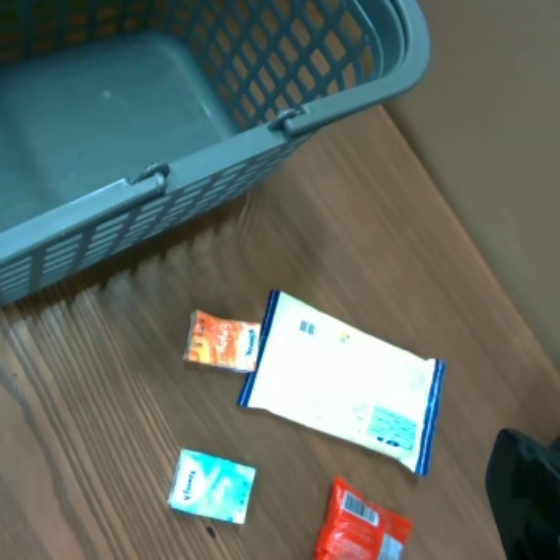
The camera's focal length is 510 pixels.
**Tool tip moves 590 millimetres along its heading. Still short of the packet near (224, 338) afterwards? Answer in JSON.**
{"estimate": false}

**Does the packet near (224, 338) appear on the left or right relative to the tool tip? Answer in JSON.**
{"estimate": "left"}

